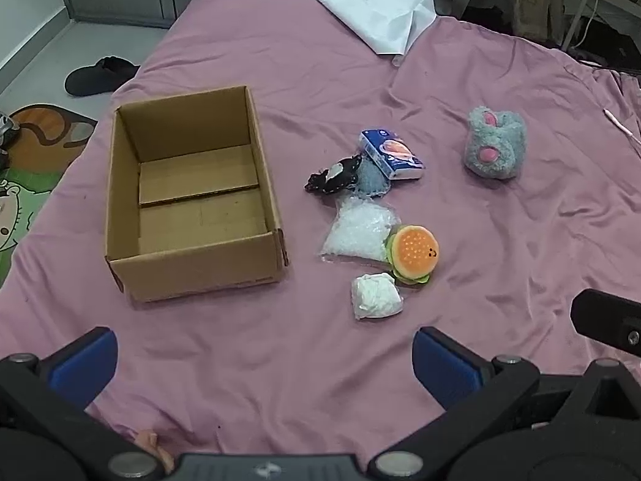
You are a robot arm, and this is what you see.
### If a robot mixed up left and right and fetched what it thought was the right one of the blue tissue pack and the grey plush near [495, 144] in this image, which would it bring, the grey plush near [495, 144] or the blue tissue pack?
the blue tissue pack

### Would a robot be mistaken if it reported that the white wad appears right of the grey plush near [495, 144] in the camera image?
yes

